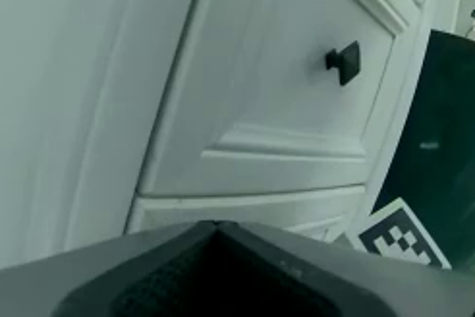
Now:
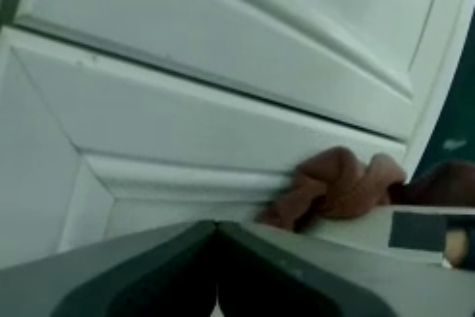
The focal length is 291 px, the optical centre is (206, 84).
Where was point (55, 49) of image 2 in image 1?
[166, 198]
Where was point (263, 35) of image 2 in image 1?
[263, 161]
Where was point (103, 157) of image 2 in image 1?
hidden
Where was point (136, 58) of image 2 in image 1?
[201, 192]
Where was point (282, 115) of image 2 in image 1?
[275, 196]
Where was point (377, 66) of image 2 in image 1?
[335, 149]
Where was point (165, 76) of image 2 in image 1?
[214, 196]
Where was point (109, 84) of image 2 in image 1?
[190, 207]
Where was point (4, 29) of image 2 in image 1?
[142, 195]
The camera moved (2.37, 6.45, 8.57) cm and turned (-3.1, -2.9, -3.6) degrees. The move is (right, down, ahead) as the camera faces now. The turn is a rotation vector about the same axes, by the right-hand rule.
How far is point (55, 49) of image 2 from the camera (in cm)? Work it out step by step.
In image 1: (166, 198)
Lens distortion: too large to triangulate
Estimated depth ≈ 7.6 cm
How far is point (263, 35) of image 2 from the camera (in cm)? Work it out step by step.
In image 1: (263, 161)
Lens distortion: small
Without the rotation = (263, 161) rotated by (3.1, 2.9, 3.6) degrees = (273, 149)
Parallax in y = 149 - 35 = 114 px
Pixels from centre = 149 - 84 = 65 px
Depth = (focal length × move down - pixels from centre × move ahead) / parallax = (291 × 6.45 - 65 × 8.57) / 114 = (1876.95 - 557.05) / 114 = 1319.9 / 114 = 11.6 cm
